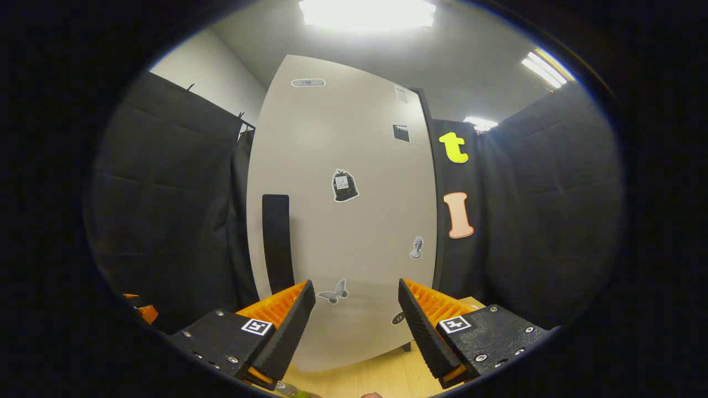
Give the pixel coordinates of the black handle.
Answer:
(277, 244)

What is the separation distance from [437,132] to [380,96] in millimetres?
931

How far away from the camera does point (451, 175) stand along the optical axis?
0.925m

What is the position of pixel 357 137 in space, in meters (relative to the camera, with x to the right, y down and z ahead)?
(0.003, -0.114, 0.252)

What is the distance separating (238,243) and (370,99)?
872 mm

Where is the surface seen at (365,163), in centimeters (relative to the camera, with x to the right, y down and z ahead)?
(1.5, -6.6, 25.4)

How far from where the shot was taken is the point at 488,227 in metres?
0.809

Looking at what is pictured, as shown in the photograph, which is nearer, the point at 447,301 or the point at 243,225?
the point at 447,301

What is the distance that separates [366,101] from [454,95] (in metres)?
2.588

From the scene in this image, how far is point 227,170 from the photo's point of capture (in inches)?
32.74

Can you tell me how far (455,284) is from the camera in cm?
78.3

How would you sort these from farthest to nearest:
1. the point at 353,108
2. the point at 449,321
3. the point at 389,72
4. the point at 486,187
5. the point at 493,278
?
1. the point at 389,72
2. the point at 486,187
3. the point at 493,278
4. the point at 353,108
5. the point at 449,321

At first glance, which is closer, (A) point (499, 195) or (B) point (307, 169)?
(B) point (307, 169)

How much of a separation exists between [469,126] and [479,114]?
5.996 ft

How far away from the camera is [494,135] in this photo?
81.3cm

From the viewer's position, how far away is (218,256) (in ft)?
2.211

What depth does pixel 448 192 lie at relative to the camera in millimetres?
902

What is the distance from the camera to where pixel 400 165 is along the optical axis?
0.287 meters
